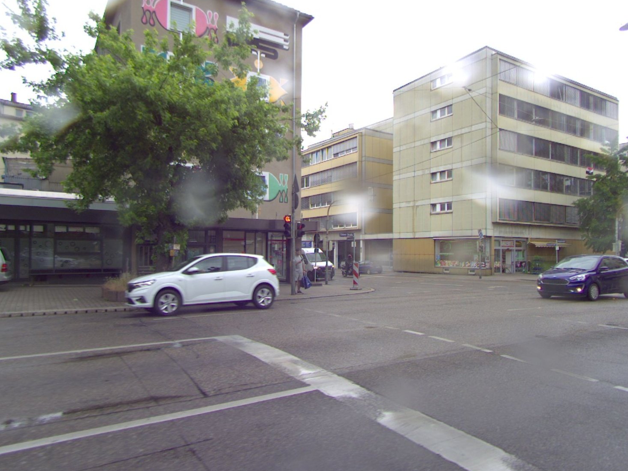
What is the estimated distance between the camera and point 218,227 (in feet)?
75.8

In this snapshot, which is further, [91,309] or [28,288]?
[28,288]

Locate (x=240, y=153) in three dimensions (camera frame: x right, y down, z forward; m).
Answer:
(-2.63, -2.78, 14.86)

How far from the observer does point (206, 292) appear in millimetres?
10470

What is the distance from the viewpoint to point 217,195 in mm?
15187

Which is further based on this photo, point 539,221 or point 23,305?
point 539,221

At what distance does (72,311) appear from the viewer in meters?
10.7

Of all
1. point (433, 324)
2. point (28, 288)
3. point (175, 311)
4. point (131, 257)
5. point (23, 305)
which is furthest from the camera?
point (131, 257)

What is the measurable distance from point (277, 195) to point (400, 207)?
2400 centimetres

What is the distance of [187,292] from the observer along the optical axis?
10.4 meters

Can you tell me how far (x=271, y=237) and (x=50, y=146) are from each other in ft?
45.7

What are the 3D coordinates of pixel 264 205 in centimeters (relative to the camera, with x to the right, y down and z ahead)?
(-296, -169, 2481)

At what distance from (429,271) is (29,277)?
32.9m

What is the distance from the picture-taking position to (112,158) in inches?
509

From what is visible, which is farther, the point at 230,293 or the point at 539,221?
the point at 539,221

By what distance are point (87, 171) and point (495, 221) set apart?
34.8m

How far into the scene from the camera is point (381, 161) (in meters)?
53.4

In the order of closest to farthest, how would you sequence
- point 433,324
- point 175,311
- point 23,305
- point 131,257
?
point 433,324, point 175,311, point 23,305, point 131,257

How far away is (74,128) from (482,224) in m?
34.4

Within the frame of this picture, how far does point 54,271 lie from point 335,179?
132 feet

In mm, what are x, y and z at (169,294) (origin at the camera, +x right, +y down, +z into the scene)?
(-3581, 1417, 10215)

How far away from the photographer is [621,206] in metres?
39.7

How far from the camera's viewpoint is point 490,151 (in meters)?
38.7
